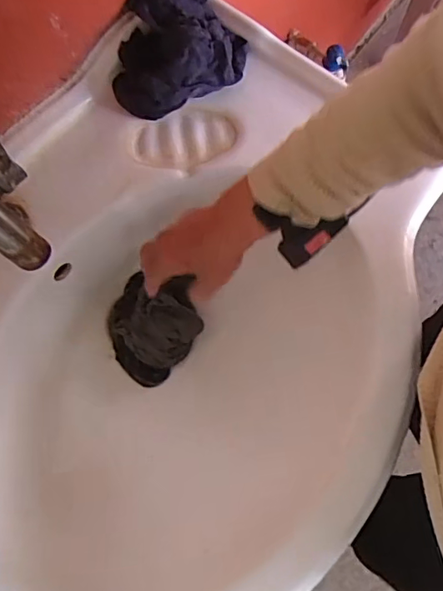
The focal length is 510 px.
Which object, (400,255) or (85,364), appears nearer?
(400,255)

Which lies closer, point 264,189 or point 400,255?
point 264,189

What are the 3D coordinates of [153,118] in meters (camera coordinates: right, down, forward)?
(-0.075, -0.202, 0.564)

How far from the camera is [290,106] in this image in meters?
0.535

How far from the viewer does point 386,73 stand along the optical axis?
324mm

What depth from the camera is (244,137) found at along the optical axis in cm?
54.8

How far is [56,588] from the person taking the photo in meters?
0.468

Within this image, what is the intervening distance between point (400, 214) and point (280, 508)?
30.7cm

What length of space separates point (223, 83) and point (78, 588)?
49.4cm

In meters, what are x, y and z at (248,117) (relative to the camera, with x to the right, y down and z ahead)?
(0.030, -0.199, 0.546)

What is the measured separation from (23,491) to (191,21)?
481 mm

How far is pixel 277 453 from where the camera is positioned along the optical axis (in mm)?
486

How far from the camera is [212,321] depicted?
0.585 metres

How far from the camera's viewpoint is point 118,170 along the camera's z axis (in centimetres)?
55.3

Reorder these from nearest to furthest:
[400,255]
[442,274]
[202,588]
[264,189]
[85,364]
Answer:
[264,189], [202,588], [400,255], [85,364], [442,274]

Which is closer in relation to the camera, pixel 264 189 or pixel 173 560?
pixel 264 189

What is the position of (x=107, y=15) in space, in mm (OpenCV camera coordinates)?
(-124, -307, 538)

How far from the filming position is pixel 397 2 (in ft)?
4.293

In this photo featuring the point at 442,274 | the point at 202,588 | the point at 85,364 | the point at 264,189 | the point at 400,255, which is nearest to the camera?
the point at 264,189

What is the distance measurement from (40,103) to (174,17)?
0.567ft

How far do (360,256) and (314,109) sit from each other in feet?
0.553

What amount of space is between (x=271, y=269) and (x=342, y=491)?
8.58 inches

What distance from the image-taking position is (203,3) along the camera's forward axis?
21.38 inches
